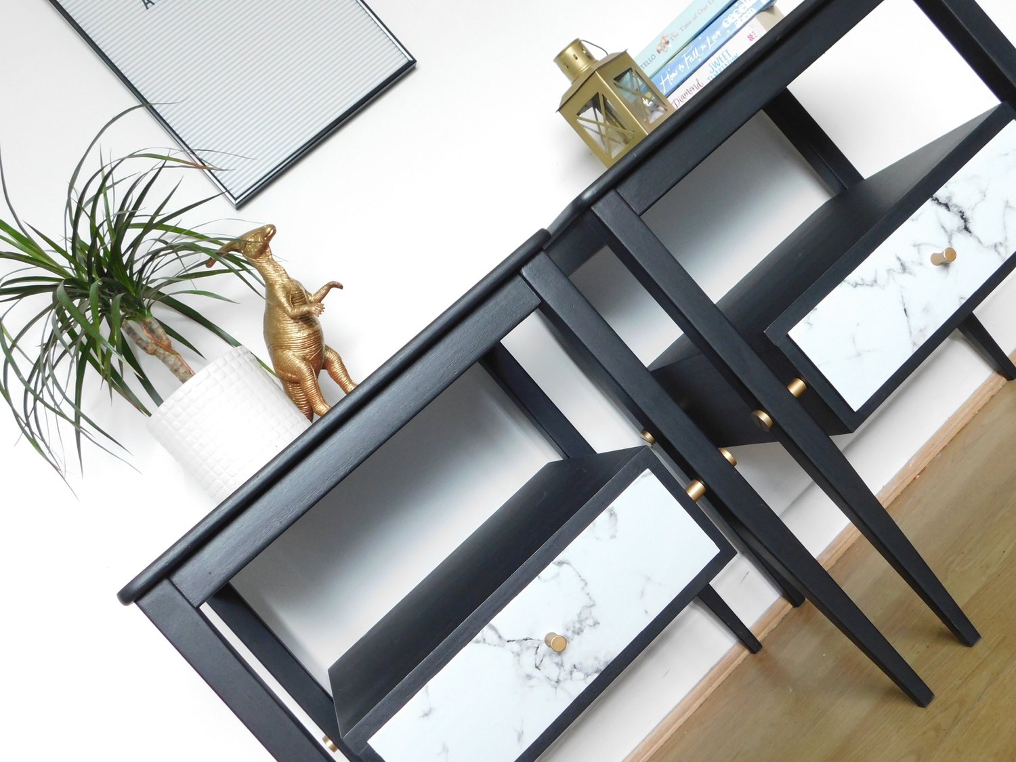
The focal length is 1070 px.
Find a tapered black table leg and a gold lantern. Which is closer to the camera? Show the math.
Tapered black table leg: pixel (705, 462), depth ≈ 91.8 cm
Gold lantern: pixel (609, 101), depth ≈ 102.6 cm
Compare the depths: 91.8 < 102.6
Answer: tapered black table leg
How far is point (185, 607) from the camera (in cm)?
81.4
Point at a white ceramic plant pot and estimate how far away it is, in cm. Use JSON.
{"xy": [225, 422], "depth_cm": 90.5}
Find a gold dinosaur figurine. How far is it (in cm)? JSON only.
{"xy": [292, 326], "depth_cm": 97.9}
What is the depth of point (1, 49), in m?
1.072
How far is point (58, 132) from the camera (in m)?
1.080
